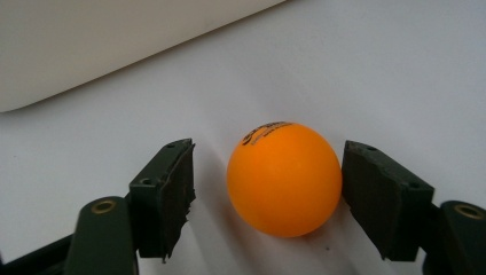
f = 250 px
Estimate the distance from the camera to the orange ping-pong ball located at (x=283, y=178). Around 2.9 inches
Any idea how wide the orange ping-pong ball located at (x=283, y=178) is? Around 1.5 inches
